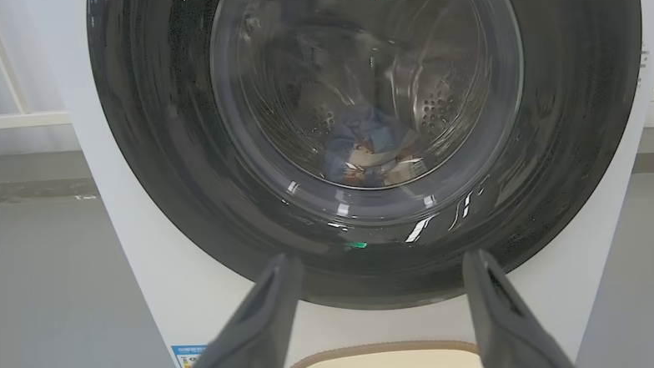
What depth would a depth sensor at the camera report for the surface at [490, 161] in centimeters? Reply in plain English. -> Looks like 38.7cm.
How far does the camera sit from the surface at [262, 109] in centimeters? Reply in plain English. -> Close to 41.9cm.
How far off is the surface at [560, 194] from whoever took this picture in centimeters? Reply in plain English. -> Roughly 35.8cm.
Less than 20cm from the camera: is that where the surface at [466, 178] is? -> No
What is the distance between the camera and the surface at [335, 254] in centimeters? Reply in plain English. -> Looks like 42.6cm.
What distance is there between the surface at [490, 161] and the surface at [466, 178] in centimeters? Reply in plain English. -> ~3.1cm
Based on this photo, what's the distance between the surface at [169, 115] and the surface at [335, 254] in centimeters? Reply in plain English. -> About 20.2cm.
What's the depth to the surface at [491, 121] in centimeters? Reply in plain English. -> Approximately 37.7cm.
